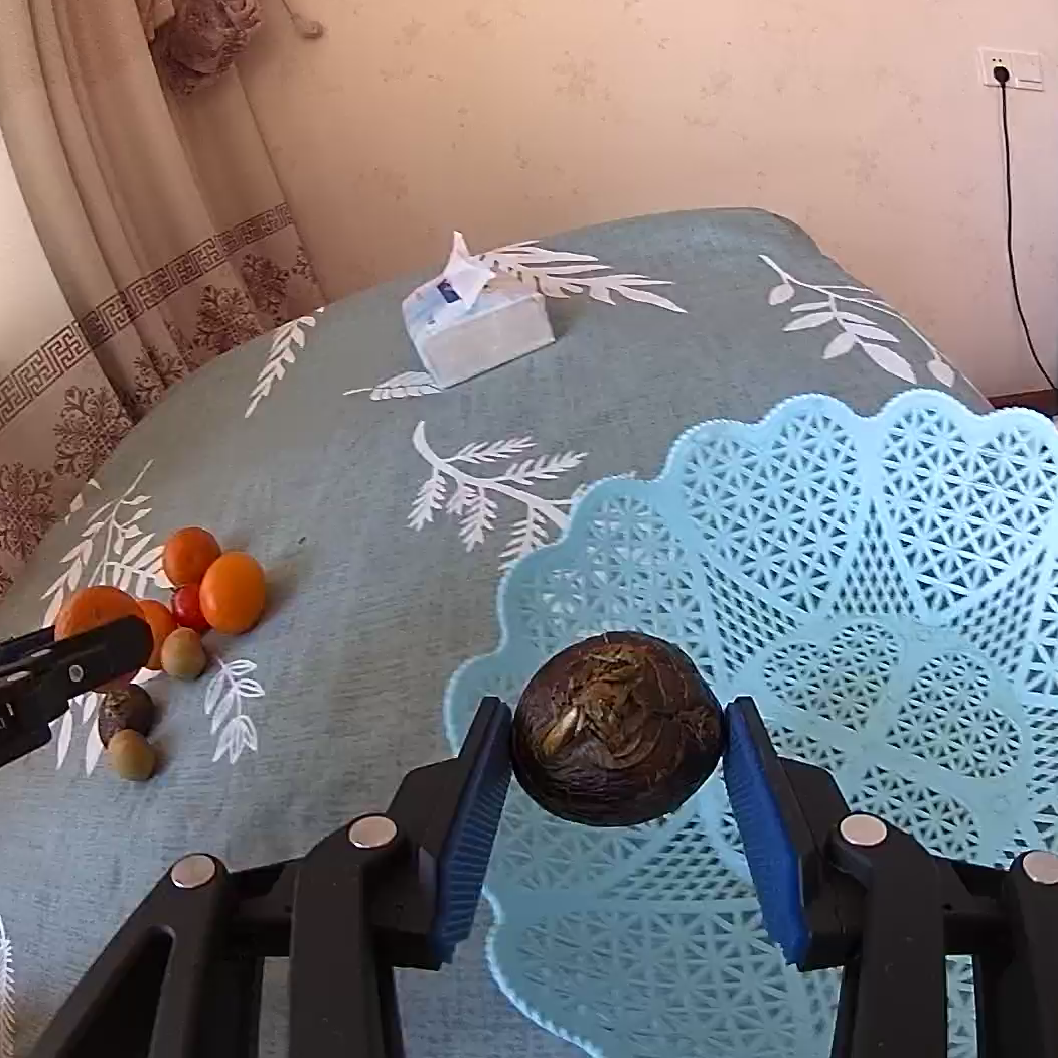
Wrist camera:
**Question:** Now find how far the orange at pixel [236, 584] is from the basket at pixel [973, 624]. In m, please. Answer in JSON.
**Answer:** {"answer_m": 0.323}

**Question:** Depth-wise, which is further back, the dark fruit at pixel [616, 725] or the orange at pixel [236, 584]? Answer in JSON.
**Answer:** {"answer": "orange"}

**Question:** Estimate the dark fruit at pixel [616, 725]'s real width, not how big it looks in the image. In m, please. Answer in JSON.
**Answer:** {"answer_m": 0.040}

